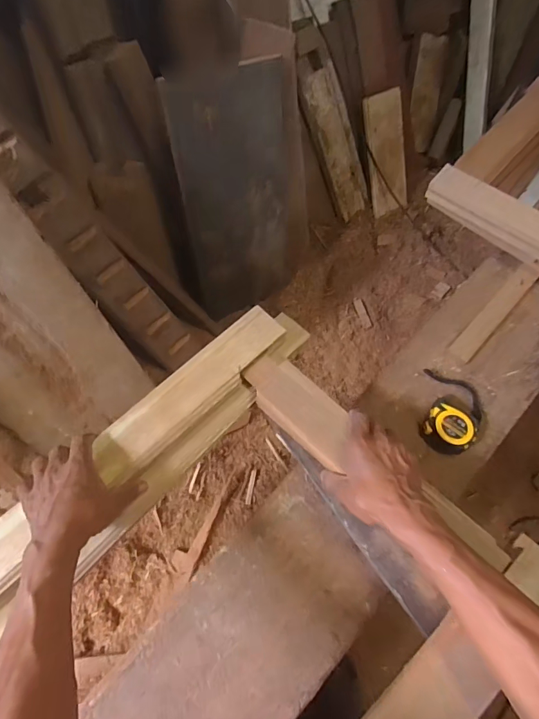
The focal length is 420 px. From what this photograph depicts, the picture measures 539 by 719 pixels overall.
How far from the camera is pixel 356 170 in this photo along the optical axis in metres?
1.380

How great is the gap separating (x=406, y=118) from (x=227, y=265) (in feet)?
3.173

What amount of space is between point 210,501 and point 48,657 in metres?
0.731

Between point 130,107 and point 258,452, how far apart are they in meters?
0.882

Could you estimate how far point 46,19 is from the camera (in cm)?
80.7

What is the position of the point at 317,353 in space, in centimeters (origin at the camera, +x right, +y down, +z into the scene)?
(14.5, -1.9, 127.7)

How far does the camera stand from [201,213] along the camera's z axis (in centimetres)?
105.3

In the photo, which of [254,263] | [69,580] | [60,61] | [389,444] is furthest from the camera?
[254,263]

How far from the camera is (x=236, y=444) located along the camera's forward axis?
112.1 centimetres

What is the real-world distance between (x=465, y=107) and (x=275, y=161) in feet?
3.174

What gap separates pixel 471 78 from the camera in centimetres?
146.9

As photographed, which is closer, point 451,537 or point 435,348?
point 451,537

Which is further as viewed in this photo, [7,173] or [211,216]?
[211,216]

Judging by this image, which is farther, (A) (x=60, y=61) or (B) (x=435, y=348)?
(A) (x=60, y=61)

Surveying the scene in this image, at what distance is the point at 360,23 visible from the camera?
4.037 feet

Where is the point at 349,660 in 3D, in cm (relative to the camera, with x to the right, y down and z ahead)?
(20.4, 76.7, 107.3)

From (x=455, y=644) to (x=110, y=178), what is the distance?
1122mm

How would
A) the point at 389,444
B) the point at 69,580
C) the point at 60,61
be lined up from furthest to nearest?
the point at 60,61
the point at 389,444
the point at 69,580

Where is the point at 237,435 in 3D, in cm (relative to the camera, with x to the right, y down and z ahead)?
(-8.6, 20.3, 112.1)

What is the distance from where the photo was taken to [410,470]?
0.484 metres

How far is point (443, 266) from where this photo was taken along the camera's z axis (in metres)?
1.404

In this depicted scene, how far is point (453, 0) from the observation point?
136.8 cm

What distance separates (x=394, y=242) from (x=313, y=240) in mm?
279
